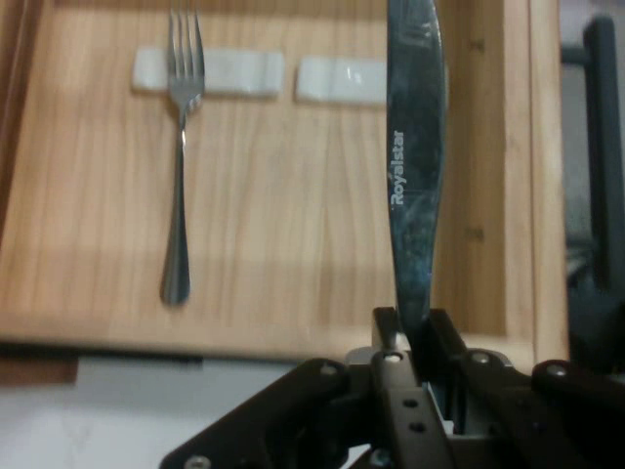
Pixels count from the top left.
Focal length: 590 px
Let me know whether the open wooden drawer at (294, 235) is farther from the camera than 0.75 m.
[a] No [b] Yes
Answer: [a] No
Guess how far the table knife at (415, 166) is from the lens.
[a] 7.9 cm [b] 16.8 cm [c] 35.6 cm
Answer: [b] 16.8 cm
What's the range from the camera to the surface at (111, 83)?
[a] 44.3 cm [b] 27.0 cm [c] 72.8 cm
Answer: [a] 44.3 cm
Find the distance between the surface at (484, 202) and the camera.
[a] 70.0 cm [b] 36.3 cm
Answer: [b] 36.3 cm
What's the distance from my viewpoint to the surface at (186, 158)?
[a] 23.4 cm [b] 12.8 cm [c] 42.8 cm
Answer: [c] 42.8 cm
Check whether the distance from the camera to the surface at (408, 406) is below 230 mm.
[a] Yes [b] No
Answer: [a] Yes
